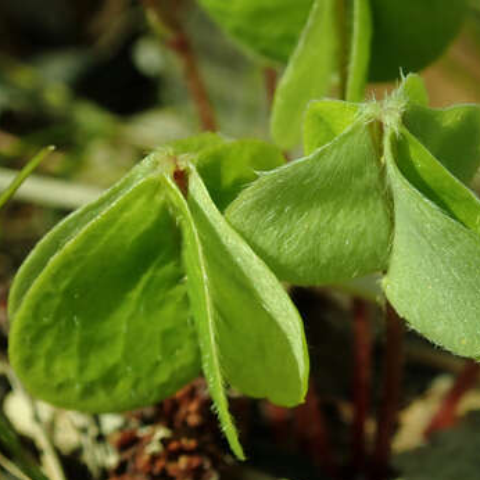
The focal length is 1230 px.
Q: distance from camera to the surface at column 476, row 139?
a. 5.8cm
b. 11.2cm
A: a
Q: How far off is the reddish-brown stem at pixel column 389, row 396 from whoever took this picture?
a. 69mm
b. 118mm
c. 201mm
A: a
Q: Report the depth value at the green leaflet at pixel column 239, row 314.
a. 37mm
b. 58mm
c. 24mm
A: b
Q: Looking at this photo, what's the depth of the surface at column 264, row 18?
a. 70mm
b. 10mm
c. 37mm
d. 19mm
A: a
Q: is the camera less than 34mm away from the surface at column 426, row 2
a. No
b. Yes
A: a
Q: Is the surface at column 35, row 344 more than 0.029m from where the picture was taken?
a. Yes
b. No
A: a
